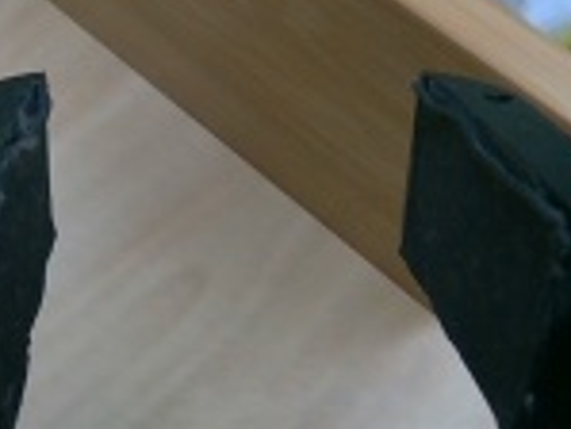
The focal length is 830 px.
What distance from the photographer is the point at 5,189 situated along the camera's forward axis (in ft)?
0.27

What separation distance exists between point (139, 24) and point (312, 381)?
0.293 feet

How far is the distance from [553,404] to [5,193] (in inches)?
2.24

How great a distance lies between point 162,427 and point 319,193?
62 mm

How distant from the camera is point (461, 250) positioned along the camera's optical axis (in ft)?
0.31

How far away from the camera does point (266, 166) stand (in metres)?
0.20

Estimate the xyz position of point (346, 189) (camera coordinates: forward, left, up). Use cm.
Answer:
(18.3, -1.2, 0.6)

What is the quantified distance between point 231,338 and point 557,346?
11.0 cm

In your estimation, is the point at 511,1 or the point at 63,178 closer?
the point at 511,1

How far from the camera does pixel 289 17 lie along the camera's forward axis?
0.515 feet

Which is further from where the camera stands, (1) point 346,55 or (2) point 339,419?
(2) point 339,419

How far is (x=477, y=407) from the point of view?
0.19 meters

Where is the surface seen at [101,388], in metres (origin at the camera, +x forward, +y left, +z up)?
(0.172, 0.039, -0.036)

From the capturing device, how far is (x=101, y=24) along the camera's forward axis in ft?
0.66

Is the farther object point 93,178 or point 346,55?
point 93,178

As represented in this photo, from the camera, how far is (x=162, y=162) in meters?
0.20

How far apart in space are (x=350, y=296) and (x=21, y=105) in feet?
0.37

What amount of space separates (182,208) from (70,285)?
0.03m

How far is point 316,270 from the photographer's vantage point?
0.19 m

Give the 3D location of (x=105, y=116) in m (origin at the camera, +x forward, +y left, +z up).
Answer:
(0.198, 0.044, 0.024)

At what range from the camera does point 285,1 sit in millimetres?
155
